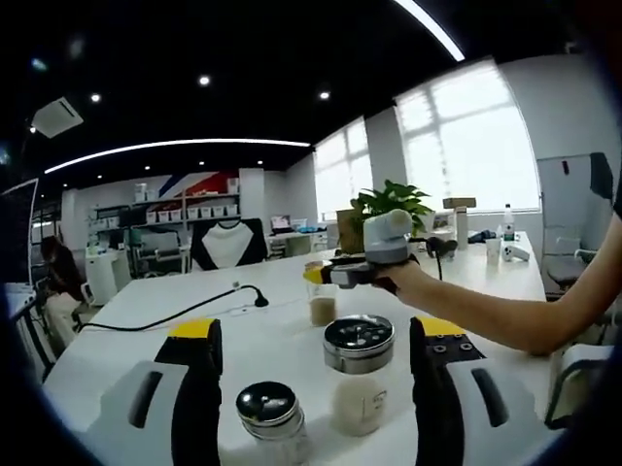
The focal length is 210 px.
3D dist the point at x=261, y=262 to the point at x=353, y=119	307.6 cm.
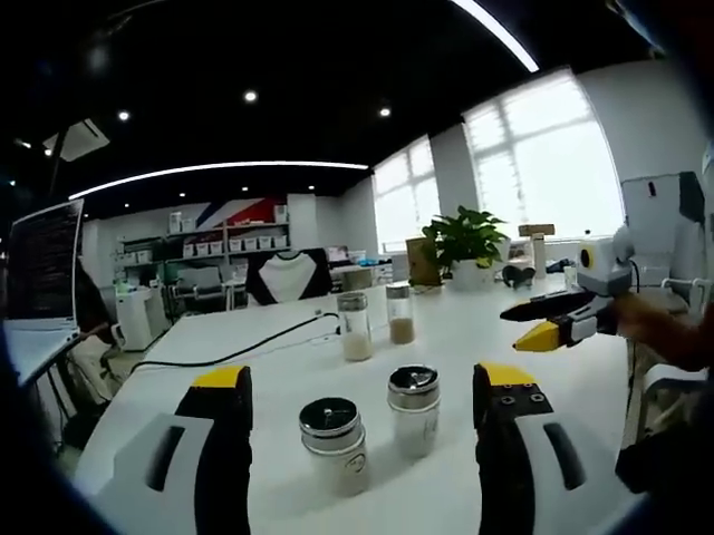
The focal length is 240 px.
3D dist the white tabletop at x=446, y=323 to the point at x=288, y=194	528.4 cm.
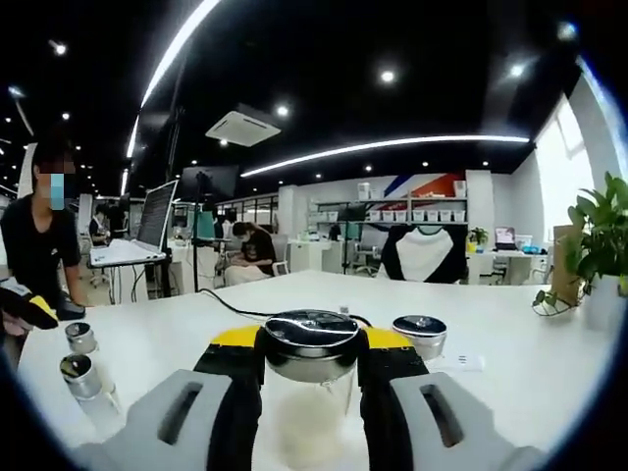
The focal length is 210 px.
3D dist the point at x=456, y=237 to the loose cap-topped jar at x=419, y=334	85.1 cm.
